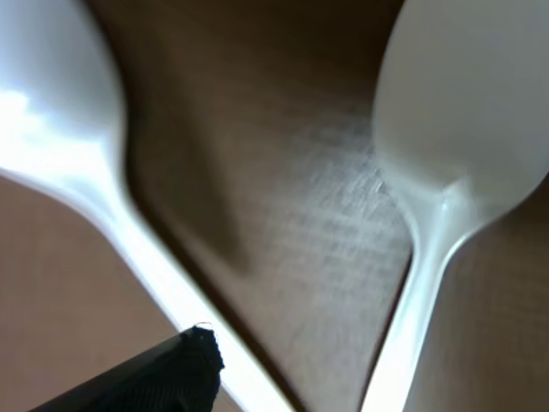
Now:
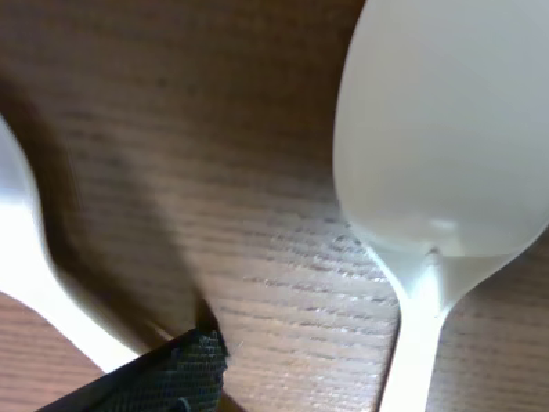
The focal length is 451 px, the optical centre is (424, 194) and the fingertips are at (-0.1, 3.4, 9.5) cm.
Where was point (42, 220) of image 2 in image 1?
[118, 148]
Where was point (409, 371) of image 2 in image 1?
[412, 317]
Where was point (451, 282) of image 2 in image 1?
[460, 224]
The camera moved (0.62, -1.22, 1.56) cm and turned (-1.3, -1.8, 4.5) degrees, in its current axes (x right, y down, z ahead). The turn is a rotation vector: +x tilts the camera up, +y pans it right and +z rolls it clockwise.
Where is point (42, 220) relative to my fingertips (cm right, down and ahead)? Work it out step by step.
Match in image 1: (118, 148)
Lens distortion: small
With the camera's turn undone = (118, 148) rotated by (1.3, 1.8, -4.5) degrees = (135, 162)
Shift in x = 135 - 42 = 93 px
Pixels from centre = 135 - 424 = -289 px
Depth = (focal length · move right - pixels from centre · move ahead) / shift = (451 · 0.62 - (-289) · 1.56) / 93 = (279.62 - (-450.84)) / 93 = 730.46 / 93 = 7.9 cm
Right of the camera ≈ -6.8 cm
Down from the camera ≈ 0.5 cm
From the fingertips = (right, down, depth) - fingertips = (-6.8, 0.5, 7.9) - (-0.1, 3.4, 9.5) = (-6.7, -2.9, -1.6) cm
If I closed now, would that point be between the fingertips? no
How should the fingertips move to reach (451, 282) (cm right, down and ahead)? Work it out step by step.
Match in image 1: (460, 224)
Lens distortion: small
With the camera's turn undone = (460, 224) rotated by (1.3, 1.8, -4.5) degrees = (476, 210)
Shift in y = 210 - 282 = -72 px
Pixels from centre = 210 - 194 = 16 px
Depth = (focal length · move down - pixels from centre · move ahead) / shift = (451 · (-1.22) - 16 · 1.56) / (-72) = (-550.22 - 24.96) / (-72) = -575.18 / (-72) = 8.0 cm
Right of the camera = (x - centre x) · depth / focal length = (451 - 424) · 8.0 / 451 = 0.5 cm
Down from the camera = (y - centre y) · depth / focal length = (282 - 194) · 8.0 / 451 = 1.6 cm
From the fingertips = (right, down, depth) - fingertips = (0.5, 1.6, 8.0) - (-0.1, 3.4, 9.5) = (0.6, -1.8, -1.5) cm
If I closed now, would that point be between the fingertips? no
